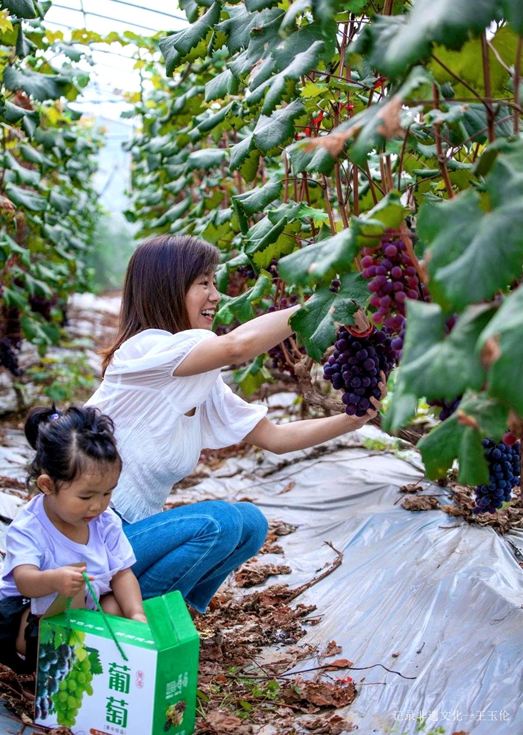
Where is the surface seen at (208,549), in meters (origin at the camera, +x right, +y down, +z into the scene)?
(-0.15, 0.53, 2.41)

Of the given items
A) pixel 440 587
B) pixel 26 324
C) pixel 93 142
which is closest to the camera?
pixel 440 587

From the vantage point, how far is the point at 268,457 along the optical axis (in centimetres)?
489

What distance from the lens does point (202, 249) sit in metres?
2.60

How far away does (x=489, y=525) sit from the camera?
118 inches

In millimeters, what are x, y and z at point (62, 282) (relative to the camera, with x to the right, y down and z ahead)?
(-1967, -841, 8180)

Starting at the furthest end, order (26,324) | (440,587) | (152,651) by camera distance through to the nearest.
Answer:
(26,324) → (440,587) → (152,651)

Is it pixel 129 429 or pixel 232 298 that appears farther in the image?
pixel 232 298

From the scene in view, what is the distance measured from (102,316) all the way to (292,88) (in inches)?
512

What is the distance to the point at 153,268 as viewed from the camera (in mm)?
2578

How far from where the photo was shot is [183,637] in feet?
6.08

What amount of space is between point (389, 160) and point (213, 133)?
7.37 feet

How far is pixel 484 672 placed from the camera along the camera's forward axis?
6.81 ft

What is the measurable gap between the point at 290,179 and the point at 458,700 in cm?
154

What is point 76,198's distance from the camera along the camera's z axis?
10938mm

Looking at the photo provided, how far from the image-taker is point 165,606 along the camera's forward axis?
1.93 metres

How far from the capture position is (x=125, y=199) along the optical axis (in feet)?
78.7

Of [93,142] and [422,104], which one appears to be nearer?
[422,104]

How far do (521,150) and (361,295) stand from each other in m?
0.72

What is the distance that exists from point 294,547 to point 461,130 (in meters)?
2.30

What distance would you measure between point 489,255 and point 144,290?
155 cm

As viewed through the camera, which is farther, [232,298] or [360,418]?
[232,298]

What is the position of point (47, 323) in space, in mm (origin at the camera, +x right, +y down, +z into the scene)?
(-1819, -373, 7055)
